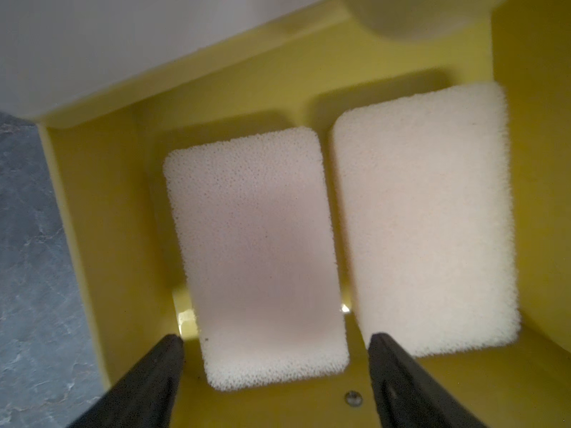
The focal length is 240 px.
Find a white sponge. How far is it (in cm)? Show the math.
Location: (422, 149)
Endpoints: (416, 95), (444, 352)
Apparent size = sqrt((444 - 416)^2 + (352 - 95)^2) = 259 px
Actual size ≈ 11.1 cm
Distance from the camera = focal length * actual size / apparent size = 240 * 11.1 / 259 = 10.3 cm
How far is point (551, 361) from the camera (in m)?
0.109
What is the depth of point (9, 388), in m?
0.157
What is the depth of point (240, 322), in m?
0.112
